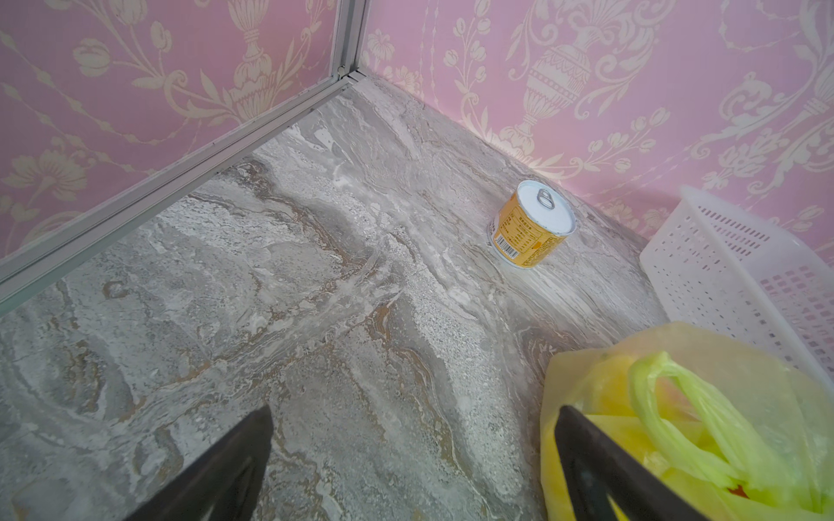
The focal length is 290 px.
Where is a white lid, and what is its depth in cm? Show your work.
Position in the image: (548, 209)
Edge pixels: (519, 184), (573, 230)
Size in the image = √((573 − 519)² + (230 − 184)²) = 71 px
Physical size ≈ 7.4 cm
Depth = focal length × physical size ÷ size in the image = 290 × 7.4 ÷ 71 = 30.2 cm
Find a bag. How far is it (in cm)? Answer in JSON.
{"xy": [719, 417], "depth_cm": 14.5}
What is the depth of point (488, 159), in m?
0.460
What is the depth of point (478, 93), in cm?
48.7
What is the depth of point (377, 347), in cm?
23.1
